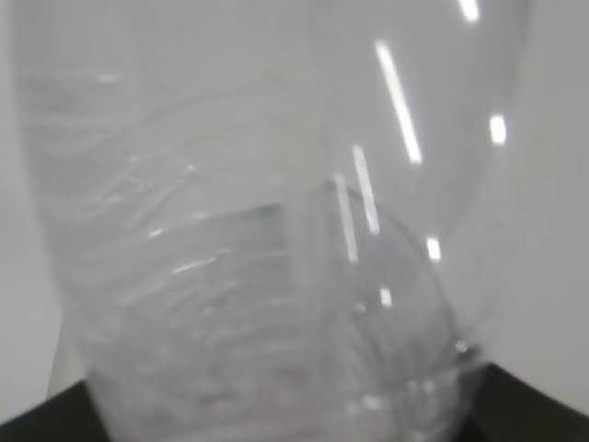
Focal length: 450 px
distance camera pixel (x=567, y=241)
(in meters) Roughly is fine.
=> Around 0.33 meters.
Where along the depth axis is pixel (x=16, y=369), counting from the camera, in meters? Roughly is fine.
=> 0.35 meters or so.
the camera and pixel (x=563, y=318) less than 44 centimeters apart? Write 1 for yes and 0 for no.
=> 1
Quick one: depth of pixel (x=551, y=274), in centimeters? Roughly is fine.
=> Somewhere near 33 centimeters.
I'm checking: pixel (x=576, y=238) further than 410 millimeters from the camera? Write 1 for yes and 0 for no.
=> 0
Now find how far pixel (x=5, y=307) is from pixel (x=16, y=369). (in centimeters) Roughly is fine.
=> Around 5 centimeters.
